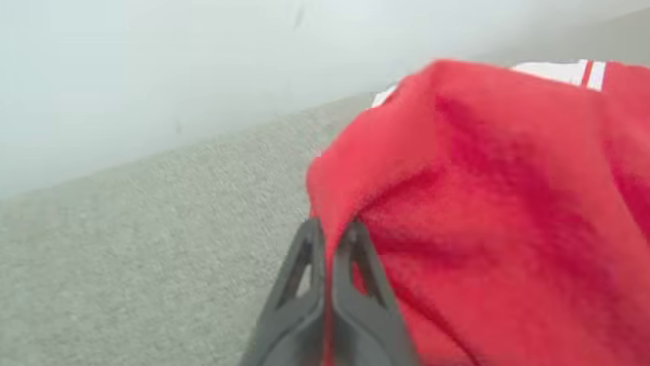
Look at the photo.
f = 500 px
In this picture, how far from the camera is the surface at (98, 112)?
39.1 centimetres
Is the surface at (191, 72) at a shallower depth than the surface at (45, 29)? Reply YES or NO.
NO
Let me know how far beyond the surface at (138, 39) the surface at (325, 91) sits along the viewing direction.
10.6 centimetres
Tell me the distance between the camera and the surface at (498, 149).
12.3 centimetres
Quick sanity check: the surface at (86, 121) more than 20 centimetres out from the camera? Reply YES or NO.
YES
